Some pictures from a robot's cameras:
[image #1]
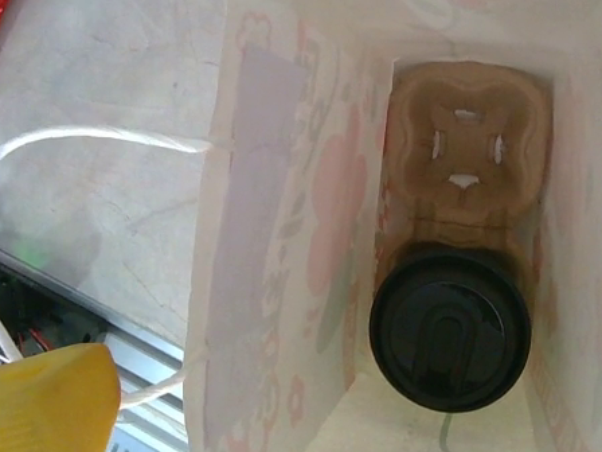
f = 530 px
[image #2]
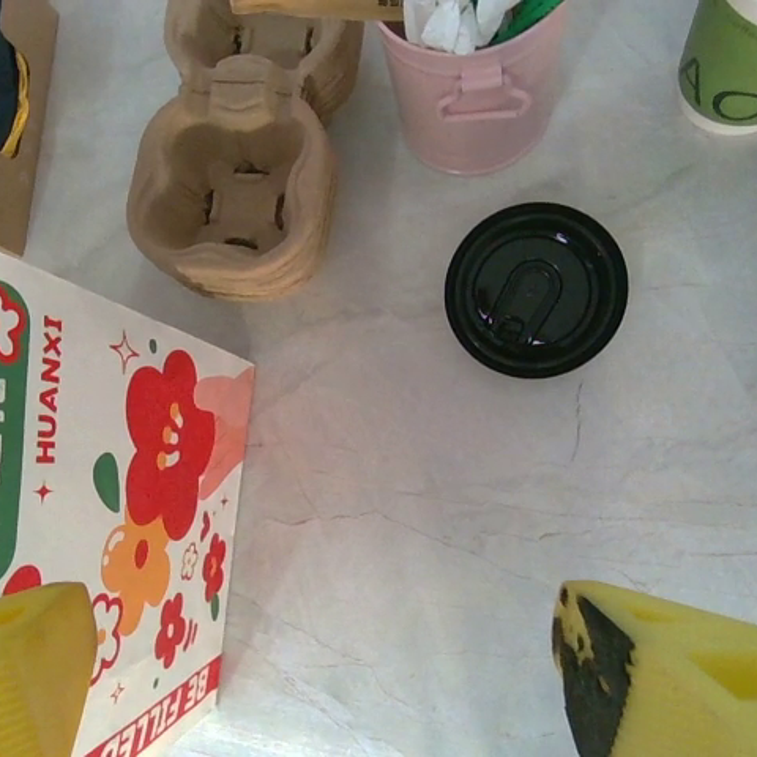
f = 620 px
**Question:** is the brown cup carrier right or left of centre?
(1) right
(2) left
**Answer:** (2) left

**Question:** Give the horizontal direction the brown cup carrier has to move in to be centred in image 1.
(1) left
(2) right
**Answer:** (1) left

